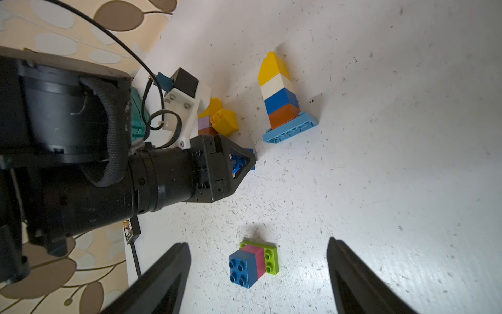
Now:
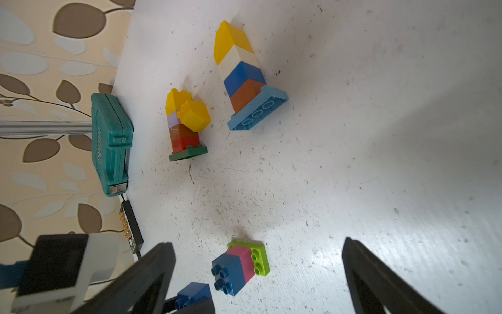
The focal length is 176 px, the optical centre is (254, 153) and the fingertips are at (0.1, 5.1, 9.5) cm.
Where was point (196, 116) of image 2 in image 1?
[228, 123]
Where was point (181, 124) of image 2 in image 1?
[212, 128]
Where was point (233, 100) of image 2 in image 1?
[271, 117]
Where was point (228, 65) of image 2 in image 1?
[271, 88]
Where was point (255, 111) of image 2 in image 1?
[289, 130]
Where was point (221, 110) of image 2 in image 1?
[251, 121]
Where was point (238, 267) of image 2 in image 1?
[252, 263]
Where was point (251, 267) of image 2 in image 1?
[262, 265]
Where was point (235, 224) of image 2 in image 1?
[249, 225]
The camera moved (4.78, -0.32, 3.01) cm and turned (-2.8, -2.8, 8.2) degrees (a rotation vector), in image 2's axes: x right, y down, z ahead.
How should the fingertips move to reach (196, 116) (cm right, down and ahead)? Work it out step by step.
In image 1: (228, 123)
Lens distortion: small
With the camera's turn undone = (228, 123) rotated by (2.8, 2.8, -8.2) degrees = (232, 118)
Parallax in x = 232 - 196 = 36 px
Pixels from centre = 232 - 254 = -22 px
Depth = (focal length × move right - pixels from centre × move ahead) / parallax = (176 × 4.78 - (-22) × 3.01) / 36 = (841.28 - (-66.22)) / 36 = 907.5 / 36 = 25.2 cm
Right of the camera ≈ -8.4 cm
Down from the camera ≈ -5.0 cm
Offset = (right, down, depth) - fingertips = (-8.4, -5.0, 25.2) - (0.1, 5.1, 9.5) = (-8.5, -10.1, 15.7) cm
Between the fingers? no
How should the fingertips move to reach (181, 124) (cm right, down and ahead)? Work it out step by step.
In image 1: (212, 128)
Lens distortion: small
With the camera's turn undone = (212, 128) rotated by (2.8, 2.8, -8.2) degrees = (217, 125)
Parallax in x = 217 - 181 = 36 px
Pixels from centre = 217 - 254 = -37 px
Depth = (focal length × move right - pixels from centre × move ahead) / parallax = (176 × 4.78 - (-37) × 3.01) / 36 = (841.28 - (-111.37)) / 36 = 952.65 / 36 = 26.5 cm
Right of the camera ≈ -11.0 cm
Down from the camera ≈ -4.0 cm
Offset = (right, down, depth) - fingertips = (-11.0, -4.0, 26.5) - (0.1, 5.1, 9.5) = (-11.1, -9.1, 17.0) cm
Between the fingers? no
